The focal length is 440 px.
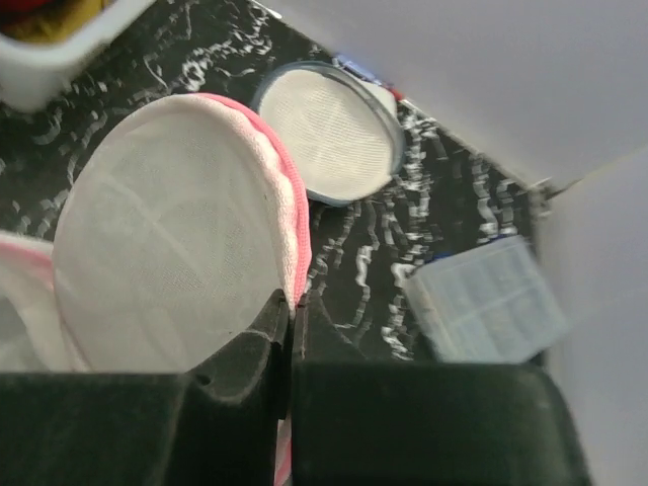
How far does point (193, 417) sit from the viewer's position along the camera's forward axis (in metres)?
0.036

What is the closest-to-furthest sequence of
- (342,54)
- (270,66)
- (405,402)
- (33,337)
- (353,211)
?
1. (405,402)
2. (33,337)
3. (353,211)
4. (270,66)
5. (342,54)

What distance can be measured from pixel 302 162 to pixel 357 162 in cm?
6.4

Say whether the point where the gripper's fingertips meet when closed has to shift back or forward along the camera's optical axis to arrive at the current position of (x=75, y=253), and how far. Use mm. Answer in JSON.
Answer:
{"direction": "forward", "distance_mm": 46}

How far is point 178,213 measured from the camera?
0.176 m

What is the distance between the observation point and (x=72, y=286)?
196 millimetres

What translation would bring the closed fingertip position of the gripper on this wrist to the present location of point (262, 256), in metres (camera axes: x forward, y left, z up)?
(0.009, 0.012, 0.014)

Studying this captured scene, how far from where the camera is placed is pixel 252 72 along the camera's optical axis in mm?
522

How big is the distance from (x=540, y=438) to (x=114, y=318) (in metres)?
0.193

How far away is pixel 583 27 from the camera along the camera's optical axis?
550 mm

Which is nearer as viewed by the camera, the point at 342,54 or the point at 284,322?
the point at 284,322

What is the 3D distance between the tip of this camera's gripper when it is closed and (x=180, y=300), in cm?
5.4

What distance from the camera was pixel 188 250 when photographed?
174 millimetres

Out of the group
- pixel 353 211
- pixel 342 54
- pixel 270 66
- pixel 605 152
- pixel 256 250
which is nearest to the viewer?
pixel 256 250

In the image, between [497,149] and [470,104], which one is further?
[497,149]

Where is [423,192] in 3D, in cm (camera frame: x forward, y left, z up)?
(58.8, -13.3, 6.7)

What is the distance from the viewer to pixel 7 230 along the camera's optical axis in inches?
12.44

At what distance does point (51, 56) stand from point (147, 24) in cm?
22.6

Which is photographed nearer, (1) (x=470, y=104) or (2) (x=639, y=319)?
(2) (x=639, y=319)

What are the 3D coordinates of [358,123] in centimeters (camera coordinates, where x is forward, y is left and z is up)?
(49.7, -3.9, 13.5)

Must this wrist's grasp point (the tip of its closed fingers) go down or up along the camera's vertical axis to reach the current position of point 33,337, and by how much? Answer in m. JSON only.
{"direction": "down", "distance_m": 0.038}

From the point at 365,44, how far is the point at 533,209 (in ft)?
1.224

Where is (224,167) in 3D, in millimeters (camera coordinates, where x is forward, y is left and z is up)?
(166, 38, 28)

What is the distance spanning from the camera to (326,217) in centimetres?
48.0

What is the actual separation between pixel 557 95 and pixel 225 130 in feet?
2.045

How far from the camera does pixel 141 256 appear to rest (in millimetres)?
184

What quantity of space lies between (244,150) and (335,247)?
0.317 metres
